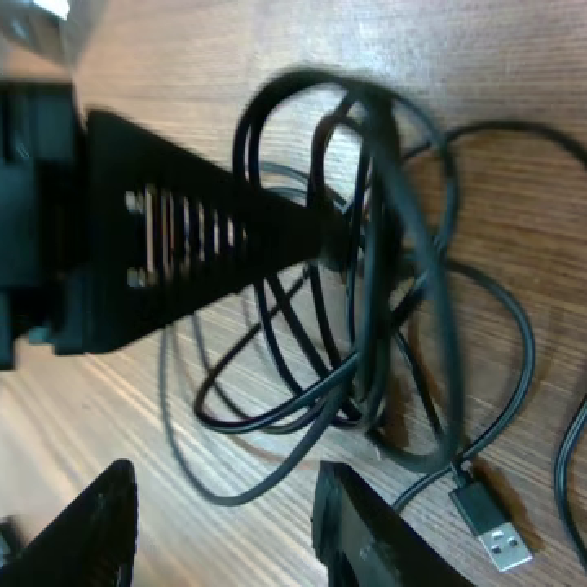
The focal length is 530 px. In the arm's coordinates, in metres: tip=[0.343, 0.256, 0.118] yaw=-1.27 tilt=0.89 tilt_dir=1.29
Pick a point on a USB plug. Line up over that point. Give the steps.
USB plug: at (475, 499)
Spot straight below the gripper: (496, 397)
Gap right in the picture ≈ -0.005 m
Gap up in the picture ≈ -0.036 m
Picture right, in the arm's axes = (cos(yaw), sin(yaw)) = (cos(-1.27), sin(-1.27)) = (0.296, -0.955)
Picture up, in the arm's axes = (-sin(yaw), cos(yaw)) = (0.955, 0.296)
Move = gap right × picture right + gap up × picture up = -0.005 × (0.296, -0.955) + (-0.036) × (0.955, 0.296) = (-0.036, -0.006) m
Target = tip + move = (0.343, 0.256) + (-0.036, -0.006) = (0.307, 0.250) m
Length of the move = √((-0.036)² + (-0.006)²) = 0.036 m
Lined up to begin with (within 0.02 m)? 0.036 ≥ 0.02, so no
